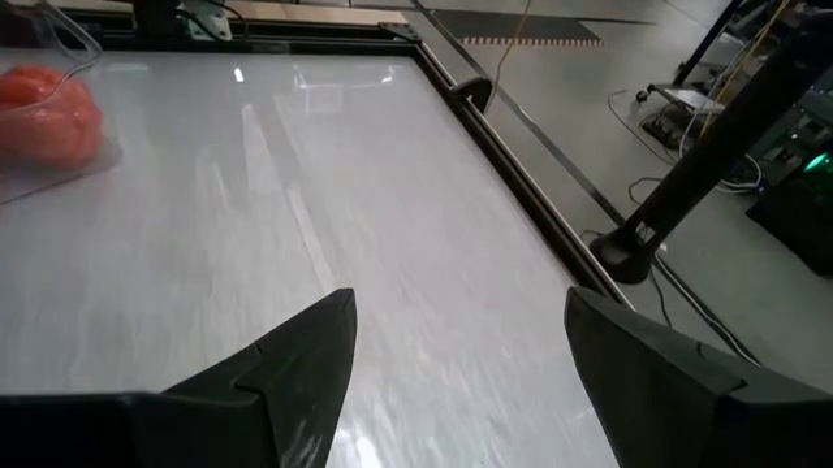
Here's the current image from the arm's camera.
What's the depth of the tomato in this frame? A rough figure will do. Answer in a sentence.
From the viewpoint of this photo, the tomato is 356 mm away.
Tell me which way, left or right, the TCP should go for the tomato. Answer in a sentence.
The tomato is positioned to the gripper's left.
